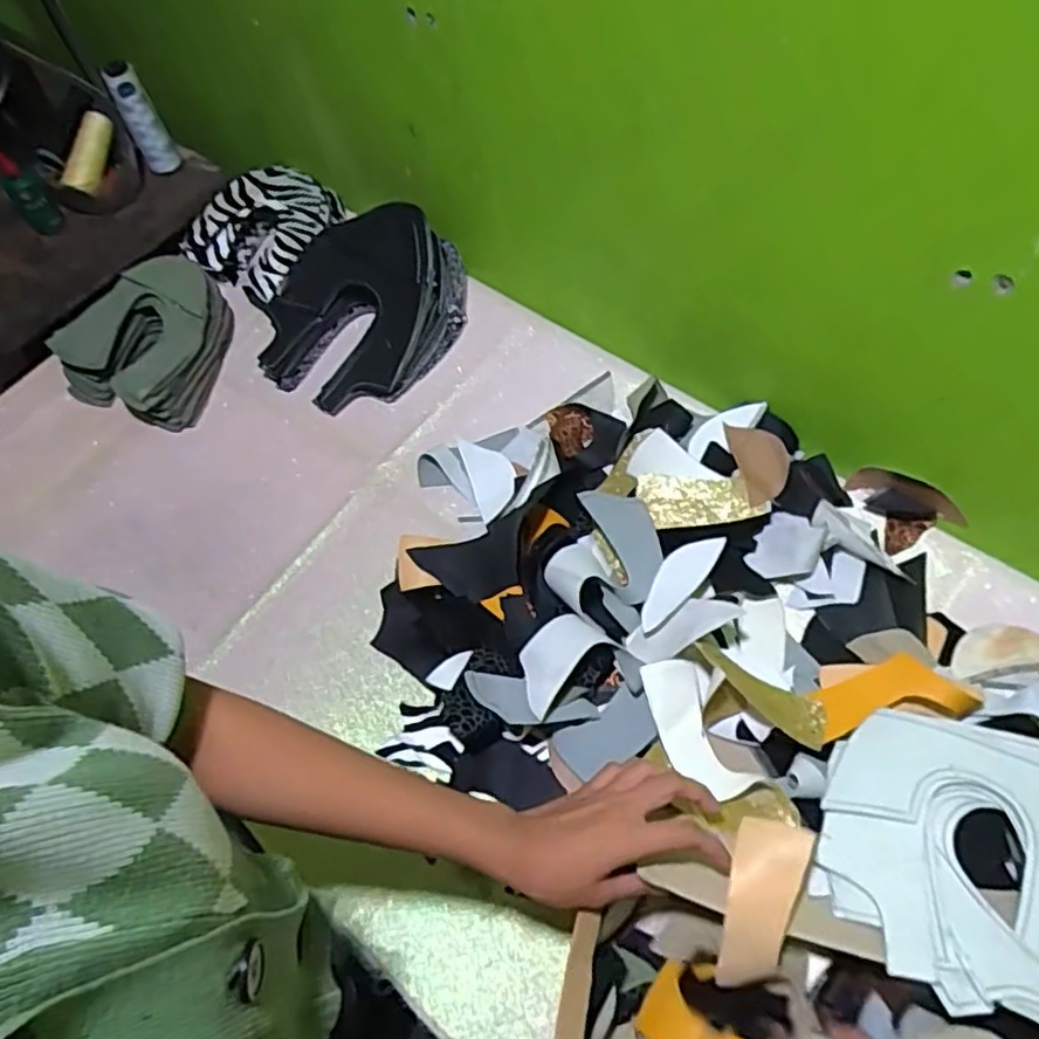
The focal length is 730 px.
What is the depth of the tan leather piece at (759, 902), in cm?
47.3
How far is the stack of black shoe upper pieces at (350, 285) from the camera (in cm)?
82.3
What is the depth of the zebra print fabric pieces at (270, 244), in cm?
88.7
